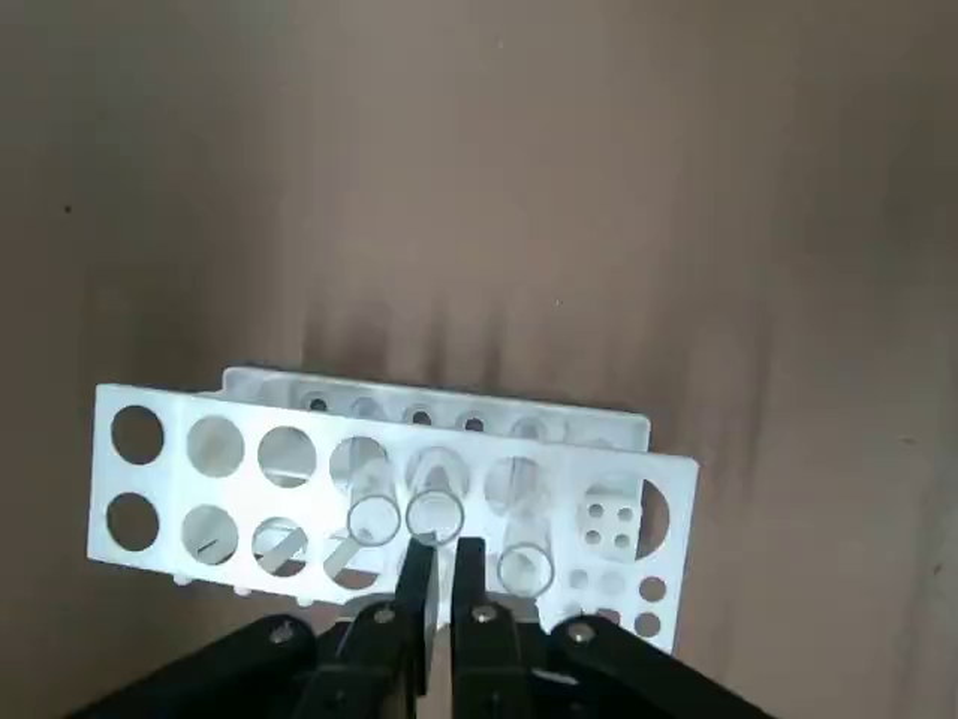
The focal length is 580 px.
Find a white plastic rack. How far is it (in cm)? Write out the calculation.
Location: (225, 448)
Opposite edges: (93, 460), (687, 536)
Span in the image = sqrt((687 - 93)^2 + (536 - 460)^2) = 599 px
Physical span ≈ 21.8 cm
Depth = focal length * physical span / span in the image = 580 * 21.8 / 599 = 21.1 cm
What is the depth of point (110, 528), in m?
0.223
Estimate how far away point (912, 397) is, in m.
0.273
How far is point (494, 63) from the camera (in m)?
0.285
